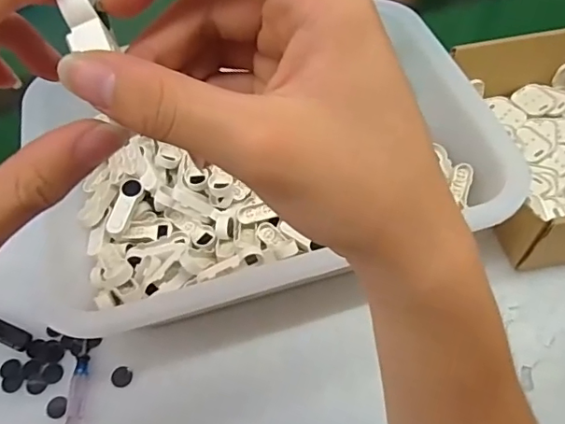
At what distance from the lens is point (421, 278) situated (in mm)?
160

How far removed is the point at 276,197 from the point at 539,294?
0.34 m

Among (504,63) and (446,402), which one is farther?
(504,63)

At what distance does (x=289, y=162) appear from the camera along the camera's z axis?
0.14 m

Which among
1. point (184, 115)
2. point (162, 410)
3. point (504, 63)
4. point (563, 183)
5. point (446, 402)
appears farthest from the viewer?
point (504, 63)

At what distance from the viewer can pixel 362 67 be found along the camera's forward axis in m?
0.14

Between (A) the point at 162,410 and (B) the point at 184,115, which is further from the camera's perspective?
(A) the point at 162,410

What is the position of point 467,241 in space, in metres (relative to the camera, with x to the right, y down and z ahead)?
(0.059, 0.009, 0.168)

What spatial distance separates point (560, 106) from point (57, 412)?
507mm

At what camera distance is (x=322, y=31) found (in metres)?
0.14

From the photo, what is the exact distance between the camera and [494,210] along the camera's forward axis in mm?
361

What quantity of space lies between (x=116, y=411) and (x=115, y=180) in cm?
18.3

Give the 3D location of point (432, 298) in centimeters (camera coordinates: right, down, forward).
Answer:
(4.7, 2.7, 16.3)

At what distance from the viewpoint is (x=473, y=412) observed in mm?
196

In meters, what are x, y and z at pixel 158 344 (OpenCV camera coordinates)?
(-0.094, 0.100, 0.396)

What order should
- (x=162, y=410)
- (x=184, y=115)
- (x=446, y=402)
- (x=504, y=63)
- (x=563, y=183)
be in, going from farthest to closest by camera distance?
1. (x=504, y=63)
2. (x=563, y=183)
3. (x=162, y=410)
4. (x=446, y=402)
5. (x=184, y=115)

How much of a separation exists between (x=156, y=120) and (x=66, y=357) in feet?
1.03

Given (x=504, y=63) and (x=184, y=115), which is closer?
(x=184, y=115)

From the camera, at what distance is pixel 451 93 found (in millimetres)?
439

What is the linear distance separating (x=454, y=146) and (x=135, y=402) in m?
0.32

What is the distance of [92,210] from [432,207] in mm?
332

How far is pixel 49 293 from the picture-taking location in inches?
16.05

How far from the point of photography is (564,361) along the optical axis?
38.1 cm
